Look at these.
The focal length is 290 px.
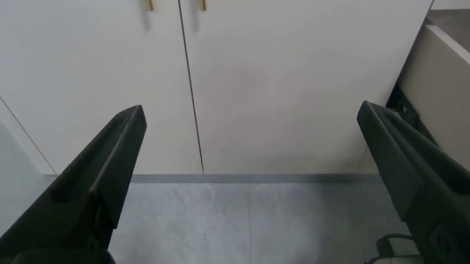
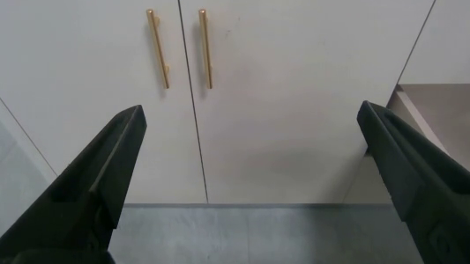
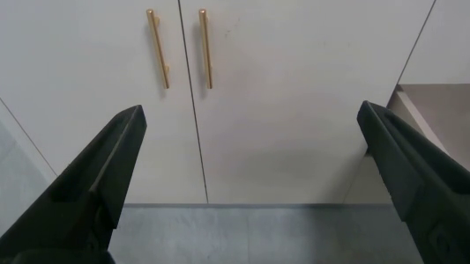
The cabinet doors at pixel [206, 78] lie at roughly 20 inches from the camera.
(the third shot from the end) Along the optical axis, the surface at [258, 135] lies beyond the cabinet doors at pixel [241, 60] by 5 inches.
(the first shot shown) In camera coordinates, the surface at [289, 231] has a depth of 29 inches.
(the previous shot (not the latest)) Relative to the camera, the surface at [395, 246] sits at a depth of 34 inches.
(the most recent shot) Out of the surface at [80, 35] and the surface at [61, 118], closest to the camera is the surface at [80, 35].
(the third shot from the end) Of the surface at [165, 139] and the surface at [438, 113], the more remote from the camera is the surface at [165, 139].
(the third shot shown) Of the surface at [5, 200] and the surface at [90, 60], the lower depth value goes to the surface at [90, 60].
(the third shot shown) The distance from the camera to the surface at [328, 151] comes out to 27 inches.
